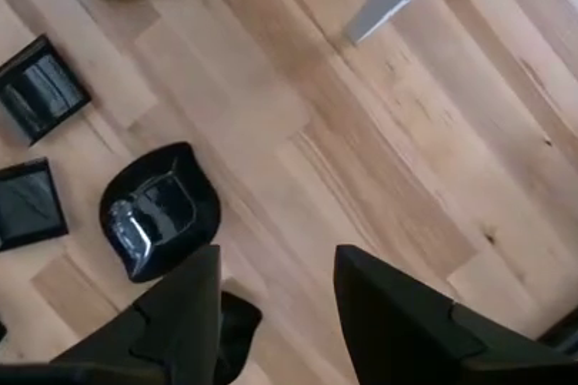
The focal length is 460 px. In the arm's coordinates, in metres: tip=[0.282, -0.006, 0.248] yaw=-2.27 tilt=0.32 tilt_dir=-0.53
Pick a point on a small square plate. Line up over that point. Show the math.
Small square plate: at (33, 84)
Spot straight below the gripper: (271, 192)
Error right in the picture ≈ -0.186 m
Error up in the picture ≈ 0.084 m
Picture right, in the arm's axes = (cos(yaw), sin(yaw)) = (cos(-2.27), sin(-2.27)) = (-0.644, -0.765)
Picture up, in the arm's axes = (-sin(yaw), cos(yaw)) = (0.765, -0.644)
Move = error right × picture right + error up × picture up = -0.186 × (-0.644, -0.765) + 0.084 × (0.765, -0.644) = (0.184, 0.088) m
Target = tip + move = (0.282, -0.006) + (0.184, 0.088) = (0.466, 0.082) m
Length of the move = √(0.184² + 0.088²) = 0.204 m
Lined up already (within 0.02 m)? 0.204 ≥ 0.02, so no
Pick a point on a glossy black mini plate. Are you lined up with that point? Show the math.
Glossy black mini plate: at (17, 196)
Spot straight below the gripper: (271, 192)
Error right in the picture ≈ -0.203 m
Error up in the picture ≈ -0.003 m
Picture right, in the arm's axes = (cos(yaw), sin(yaw)) = (cos(-2.27), sin(-2.27)) = (-0.644, -0.765)
Picture up, in the arm's axes = (-sin(yaw), cos(yaw)) = (0.765, -0.644)
Move = error right × picture right + error up × picture up = -0.203 × (-0.644, -0.765) + (-0.003) × (0.765, -0.644) = (0.128, 0.157) m
Target = tip + move = (0.282, -0.006) + (0.128, 0.157) = (0.410, 0.151) m
Length of the move = √(0.128² + 0.157²) = 0.203 m
Lined up (within 0.02 m)? 0.203 ≥ 0.02, so no
